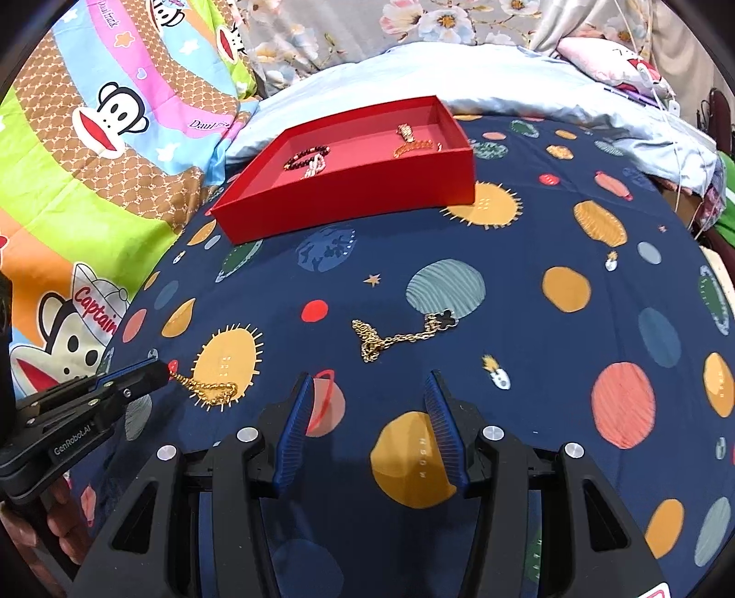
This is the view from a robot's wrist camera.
From the viewpoint of this photo, the small black clover charm seen at (445,317) is 160 millimeters away.
The red tray seen at (359,193) lies at roughly 216 millimeters from the camera.
The depth offset of the spot at (460,295) relative to the spot at (299,389) is 61 millimeters.
In camera coordinates, the spot at (236,358) has a depth of 184 millimeters.
The segment joining the red tray seen at (359,193) and the small black clover charm seen at (445,317) has a length of 123 millimeters.
The 3D distance between the spot at (548,190) and the spot at (495,411) comes to 206 millimeters.
Measured from the camera, the spot at (548,190) is 206 millimeters away.
The camera sees the spot at (265,124) at a depth of 490 millimeters.
